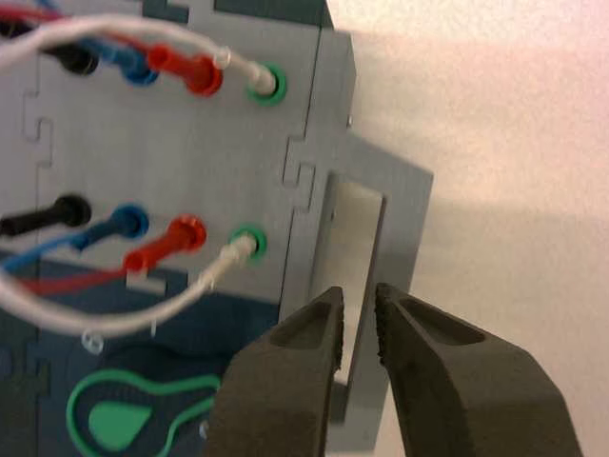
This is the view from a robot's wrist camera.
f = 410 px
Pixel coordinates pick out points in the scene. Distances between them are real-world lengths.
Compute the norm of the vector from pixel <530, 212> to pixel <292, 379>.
7.8 inches
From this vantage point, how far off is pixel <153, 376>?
6.1 inches
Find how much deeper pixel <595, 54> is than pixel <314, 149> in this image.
2.0 inches
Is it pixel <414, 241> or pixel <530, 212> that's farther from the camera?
Pixel <530, 212>
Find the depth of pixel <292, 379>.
2.9 inches
